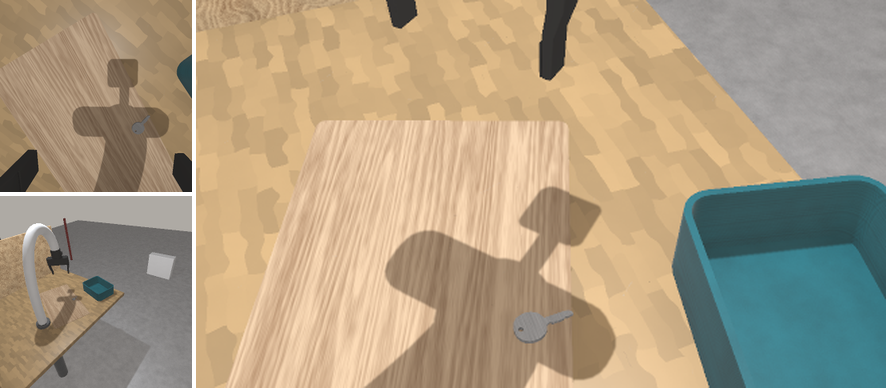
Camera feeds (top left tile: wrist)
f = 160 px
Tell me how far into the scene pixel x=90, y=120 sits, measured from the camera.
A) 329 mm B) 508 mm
A
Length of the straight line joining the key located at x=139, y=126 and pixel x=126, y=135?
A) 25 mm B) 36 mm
B
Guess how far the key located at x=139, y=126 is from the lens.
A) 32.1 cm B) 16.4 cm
A
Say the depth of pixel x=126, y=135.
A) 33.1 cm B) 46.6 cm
A
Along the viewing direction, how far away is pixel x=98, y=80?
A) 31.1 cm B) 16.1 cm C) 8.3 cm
A
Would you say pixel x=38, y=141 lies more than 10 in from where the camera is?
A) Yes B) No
A
